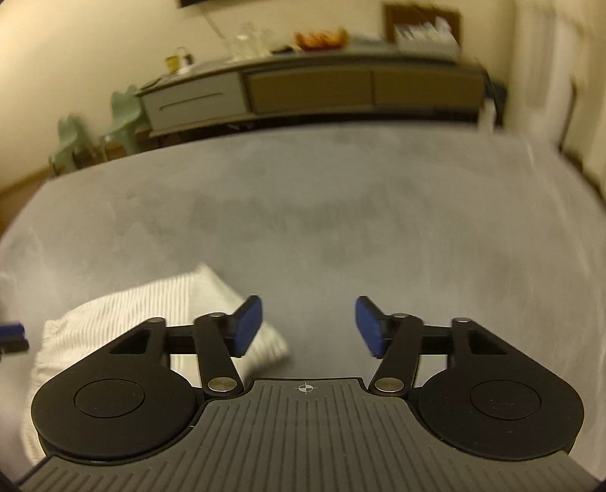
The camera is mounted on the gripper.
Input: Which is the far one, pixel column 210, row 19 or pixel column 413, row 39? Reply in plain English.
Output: Pixel column 210, row 19, by depth.
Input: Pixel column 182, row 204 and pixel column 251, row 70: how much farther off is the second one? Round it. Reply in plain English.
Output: Approximately 74 centimetres.
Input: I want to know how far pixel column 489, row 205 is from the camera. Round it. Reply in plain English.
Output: I'd say 26 centimetres.
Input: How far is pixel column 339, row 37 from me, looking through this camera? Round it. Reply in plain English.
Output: About 106 centimetres.
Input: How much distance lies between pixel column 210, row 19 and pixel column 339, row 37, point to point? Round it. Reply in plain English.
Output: Approximately 74 centimetres.
